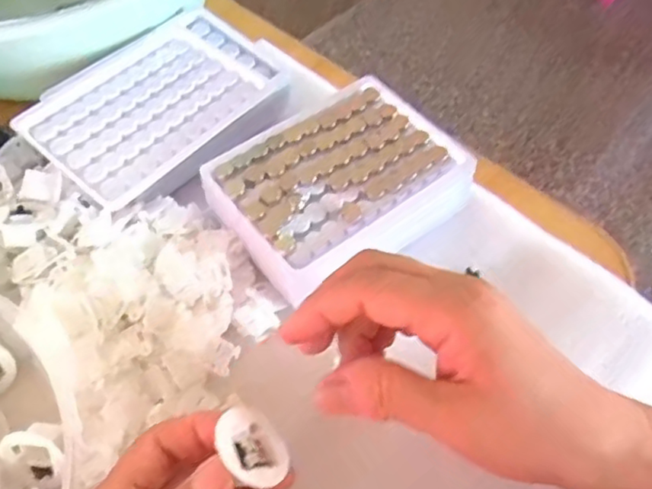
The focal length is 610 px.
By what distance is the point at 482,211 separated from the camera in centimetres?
37.2

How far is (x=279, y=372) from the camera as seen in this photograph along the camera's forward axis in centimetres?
32.4

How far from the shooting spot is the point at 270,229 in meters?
0.325

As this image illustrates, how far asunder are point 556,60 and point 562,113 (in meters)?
0.153

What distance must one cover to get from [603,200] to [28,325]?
4.143 ft

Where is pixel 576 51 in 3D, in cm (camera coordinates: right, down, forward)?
(62.3, -47.9, 151.5)

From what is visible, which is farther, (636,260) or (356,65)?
(356,65)

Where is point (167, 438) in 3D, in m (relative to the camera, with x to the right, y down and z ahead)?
(-0.065, 0.079, 0.250)

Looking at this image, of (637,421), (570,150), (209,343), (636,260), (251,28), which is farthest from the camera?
(570,150)

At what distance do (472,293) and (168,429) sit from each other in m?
0.135

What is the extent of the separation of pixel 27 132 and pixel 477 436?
30.3 centimetres

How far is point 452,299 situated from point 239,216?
0.150 meters

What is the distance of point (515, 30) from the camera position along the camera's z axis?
1.592m

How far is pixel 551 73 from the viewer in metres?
1.470

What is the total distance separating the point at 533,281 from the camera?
1.190ft

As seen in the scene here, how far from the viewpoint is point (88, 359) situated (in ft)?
0.986

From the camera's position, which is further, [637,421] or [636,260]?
[636,260]

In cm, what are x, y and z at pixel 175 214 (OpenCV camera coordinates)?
(-8.7, -1.7, 35.4)

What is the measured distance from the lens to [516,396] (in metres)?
0.216

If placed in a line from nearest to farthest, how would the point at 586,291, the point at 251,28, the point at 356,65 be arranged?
the point at 586,291, the point at 251,28, the point at 356,65

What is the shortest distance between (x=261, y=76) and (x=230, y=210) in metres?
0.104

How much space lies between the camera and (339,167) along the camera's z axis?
346mm
